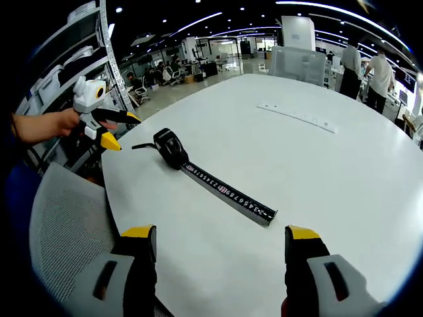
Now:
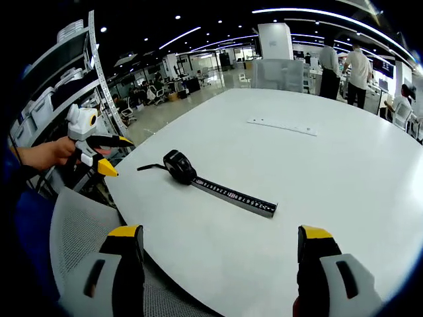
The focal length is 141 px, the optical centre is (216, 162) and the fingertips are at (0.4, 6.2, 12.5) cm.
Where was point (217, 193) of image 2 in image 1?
[207, 185]
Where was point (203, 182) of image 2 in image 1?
[193, 169]
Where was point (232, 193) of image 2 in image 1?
[224, 186]
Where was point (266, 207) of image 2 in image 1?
[263, 212]
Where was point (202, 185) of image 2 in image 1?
[192, 173]
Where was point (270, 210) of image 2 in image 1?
[267, 217]
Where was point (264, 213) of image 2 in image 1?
[259, 220]
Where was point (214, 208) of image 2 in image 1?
[203, 201]
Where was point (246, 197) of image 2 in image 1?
[240, 194]
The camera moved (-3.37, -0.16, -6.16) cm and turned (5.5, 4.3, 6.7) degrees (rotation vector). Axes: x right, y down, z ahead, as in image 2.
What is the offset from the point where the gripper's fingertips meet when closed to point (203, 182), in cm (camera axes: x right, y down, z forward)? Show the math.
In image 1: (193, 169)
Lens distortion: small
Corrected for the turn = (193, 169) rotated by (-5.5, -4.3, -6.7) degrees = (184, 186)
Disparity in x = 184 - 203 = -19 px
Pixels from centre = 184 - 216 = -32 px
Depth = (focal length · move right - pixels from centre · move ahead) / disparity = (141 · (-3.37) - (-32) · (-6.16)) / (-19) = (-475.17 - 197.12) / (-19) = -672.29 / (-19) = 35.4 cm
Right of the camera ≈ -3.5 cm
Down from the camera ≈ 5.2 cm
From the fingertips = (right, down, depth) - fingertips = (-3.5, 5.2, 35.4) - (0.4, 6.2, 12.5) = (-3.9, -1.0, 22.9) cm
Would the fingertips close on that exact spot? no
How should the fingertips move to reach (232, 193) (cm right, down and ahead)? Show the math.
In image 1: (224, 186)
Lens distortion: small
Corrected for the turn = (224, 186) rotated by (-5.5, -4.3, -6.7) degrees = (217, 200)
Disparity in x = 217 - 232 = -15 px
Pixels from centre = 217 - 216 = 1 px
Depth = (focal length · move right - pixels from centre · move ahead) / disparity = (141 · (-3.37) - 1 · (-6.16)) / (-15) = (-475.17 - (-6.16)) / (-15) = -469.01 / (-15) = 31.3 cm
Right of the camera ≈ 3.7 cm
Down from the camera ≈ 7.1 cm
From the fingertips = (right, down, depth) - fingertips = (3.7, 7.1, 31.3) - (0.4, 6.2, 12.5) = (3.3, 0.9, 18.8) cm
Would the fingertips close on that exact spot? no
